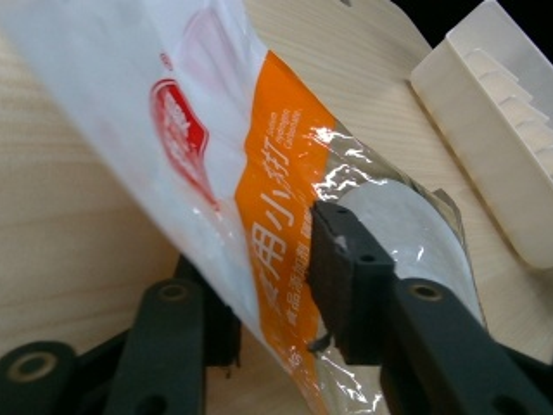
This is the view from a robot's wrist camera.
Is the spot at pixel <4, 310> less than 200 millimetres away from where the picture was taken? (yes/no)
Yes

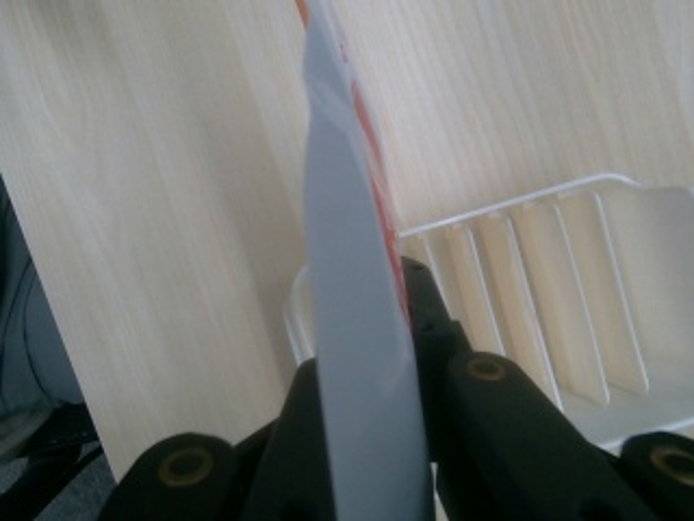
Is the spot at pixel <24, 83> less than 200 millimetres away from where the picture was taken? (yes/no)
No

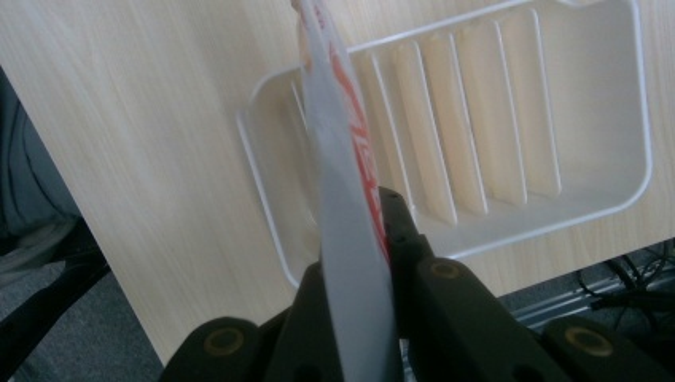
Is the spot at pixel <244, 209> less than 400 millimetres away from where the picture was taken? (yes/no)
Yes

